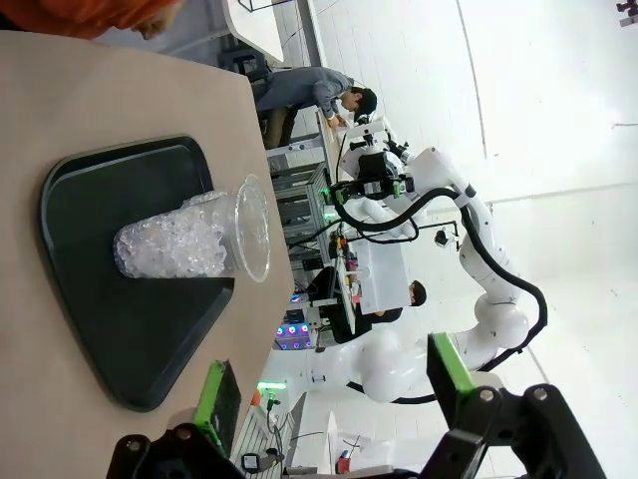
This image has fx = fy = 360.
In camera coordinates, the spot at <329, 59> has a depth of three hundred forty-nine centimetres.
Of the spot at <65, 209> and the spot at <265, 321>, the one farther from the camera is the spot at <265, 321>.
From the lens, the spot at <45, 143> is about twenty-four centimetres away.
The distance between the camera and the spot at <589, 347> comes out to two hundred sixty-five centimetres.
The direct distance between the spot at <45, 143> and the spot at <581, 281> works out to four hundred sixty-three centimetres.
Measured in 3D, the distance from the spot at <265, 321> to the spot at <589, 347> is three hundred twenty-seven centimetres.
